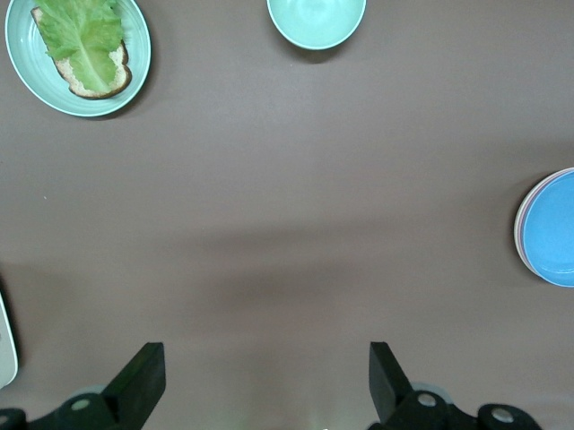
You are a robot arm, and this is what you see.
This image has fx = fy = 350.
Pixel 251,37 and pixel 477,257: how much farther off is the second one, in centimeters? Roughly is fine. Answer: From the viewpoint, pixel 477,257 is farther than pixel 251,37 by approximately 8 cm.
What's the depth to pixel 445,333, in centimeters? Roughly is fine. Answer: Pixel 445,333 has a depth from the camera of 63 cm.
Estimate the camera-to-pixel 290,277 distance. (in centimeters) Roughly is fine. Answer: Pixel 290,277 is at a depth of 59 cm.
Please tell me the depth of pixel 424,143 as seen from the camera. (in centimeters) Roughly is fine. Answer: The depth of pixel 424,143 is 56 cm.
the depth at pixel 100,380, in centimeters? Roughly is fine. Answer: Looking through the camera, pixel 100,380 is about 62 cm away.
